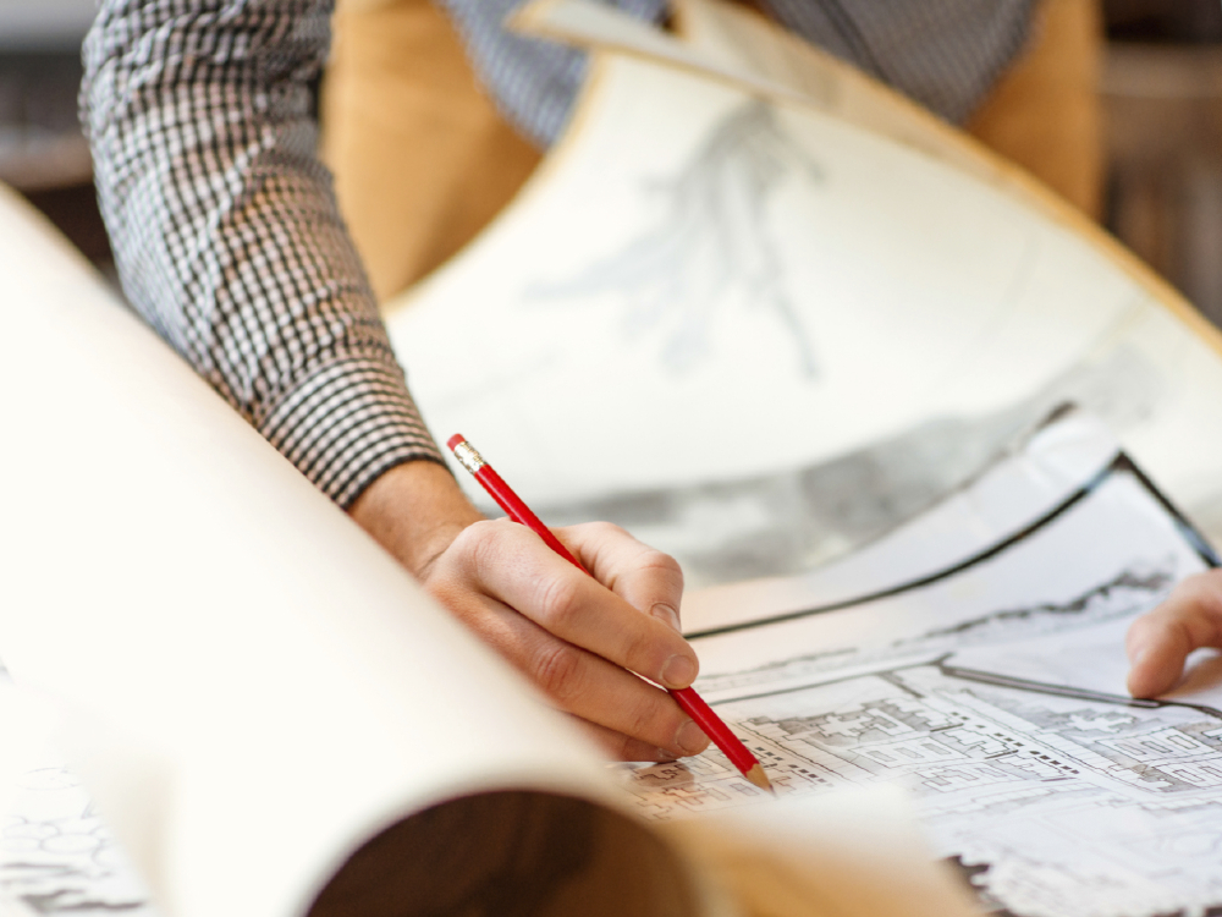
What depth does the camera see the building sketch at pixel (1091, 750) at?
A) 37.4 inches B) 18.0 inches
Answer:
A) 37.4 inches
Let me know the depth of the spot at pixel (494, 64).
A) 37.6 inches B) 62.2 inches C) 102.8 inches
Answer:
B) 62.2 inches
What's the camera's distance to the rolled blueprint at pixel (280, 723)?
A) 83.0 inches B) 48.8 inches C) 28.7 inches
Answer:
C) 28.7 inches
Compute the depth of the spot at pixel (777, 609) in camera coordinates.
A) 90.9 inches B) 187.6 inches C) 44.1 inches D) 21.4 inches
Answer:
C) 44.1 inches
